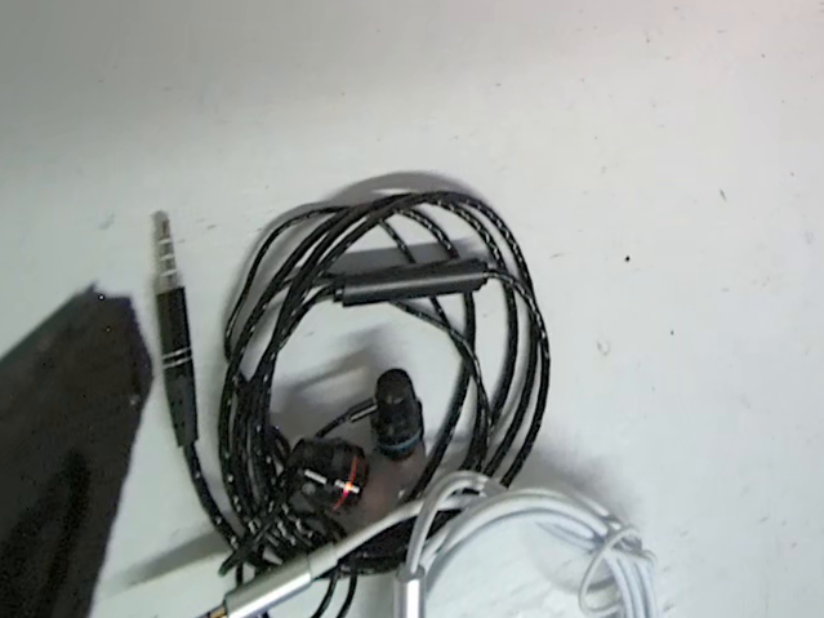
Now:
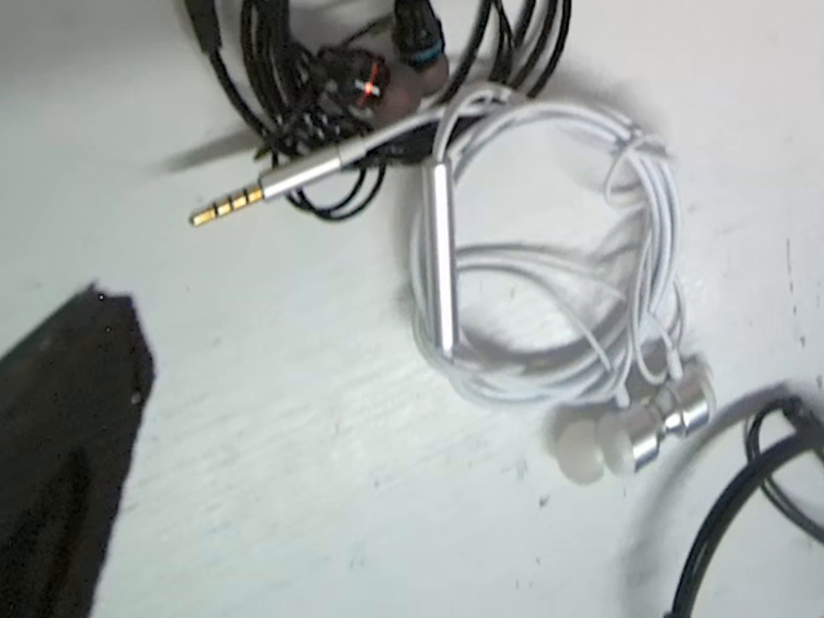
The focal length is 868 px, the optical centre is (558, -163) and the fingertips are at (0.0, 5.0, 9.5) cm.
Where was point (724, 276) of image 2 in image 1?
out of view
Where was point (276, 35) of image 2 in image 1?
[255, 423]
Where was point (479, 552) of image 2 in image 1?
out of view
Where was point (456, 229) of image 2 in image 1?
out of view
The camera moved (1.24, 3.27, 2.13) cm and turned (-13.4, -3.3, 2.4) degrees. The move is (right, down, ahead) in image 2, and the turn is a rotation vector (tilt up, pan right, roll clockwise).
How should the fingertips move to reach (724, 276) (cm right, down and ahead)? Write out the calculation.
In image 1: out of view, so can't triangulate
Depth by eye ≈ 23.3 cm
Right of the camera ≈ 4.4 cm
Down from the camera ≈ 11.1 cm
From the fingertips = (right, down, depth) - fingertips = (4.4, 11.1, 23.3) - (0.0, 5.0, 9.5) = (4.4, 6.1, 13.8) cm
Would closing now pinch that exact spot? no
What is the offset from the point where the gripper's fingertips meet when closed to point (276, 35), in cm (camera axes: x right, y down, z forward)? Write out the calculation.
In image 1: (255, 423)
Lens distortion: small, but non-square pixels can throw off triangulation
Depth by eye ≈ 18.9 cm
Right of the camera ≈ -6.2 cm
Down from the camera ≈ 4.0 cm
From the fingertips = (right, down, depth) - fingertips = (-6.2, 4.0, 18.9) - (0.0, 5.0, 9.5) = (-6.2, -1.0, 9.4) cm
Would closing now pinch that exact spot? no
